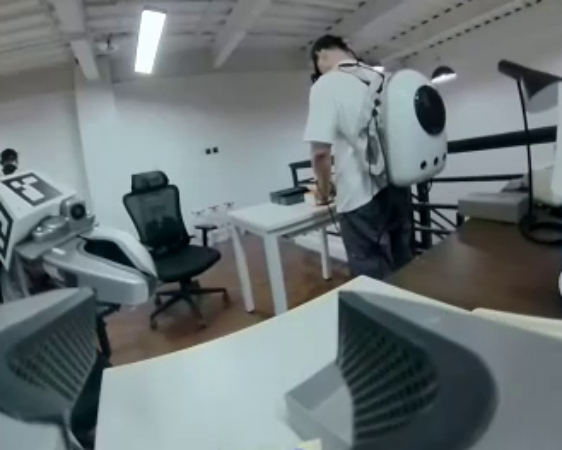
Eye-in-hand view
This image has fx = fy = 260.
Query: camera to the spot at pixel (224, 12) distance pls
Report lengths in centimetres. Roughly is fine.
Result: That's 255 centimetres.
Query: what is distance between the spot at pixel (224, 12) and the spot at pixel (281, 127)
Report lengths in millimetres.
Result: They're about 2235 millimetres apart.
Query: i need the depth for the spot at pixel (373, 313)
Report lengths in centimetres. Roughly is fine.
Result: Looks like 8 centimetres.
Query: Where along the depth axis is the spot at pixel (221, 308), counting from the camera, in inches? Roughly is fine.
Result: The camera is 89 inches from the spot at pixel (221, 308).
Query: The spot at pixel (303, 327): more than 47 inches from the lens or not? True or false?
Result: False.
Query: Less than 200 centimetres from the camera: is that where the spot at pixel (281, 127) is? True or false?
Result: False.
